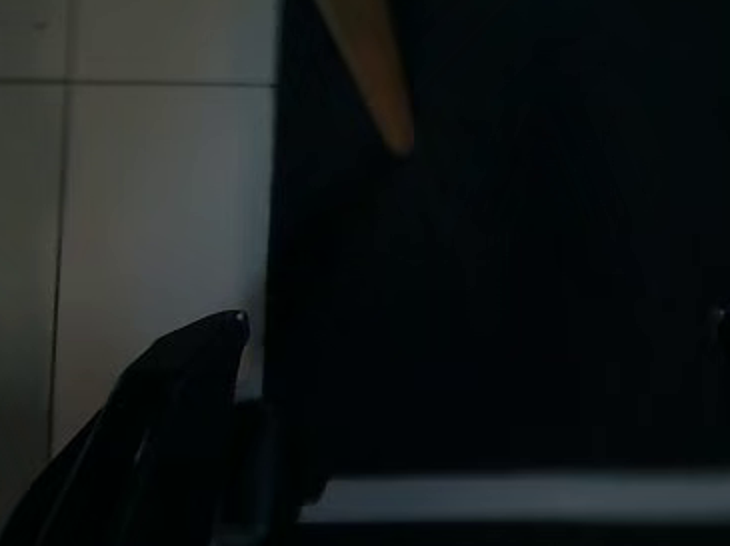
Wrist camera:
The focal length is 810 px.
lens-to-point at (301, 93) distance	65.9 centimeters
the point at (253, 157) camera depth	65.8 centimeters
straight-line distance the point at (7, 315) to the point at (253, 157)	22.7 centimeters
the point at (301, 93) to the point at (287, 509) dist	32.5 centimeters
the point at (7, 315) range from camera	65.6 centimeters
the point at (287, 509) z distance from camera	63.1 centimeters
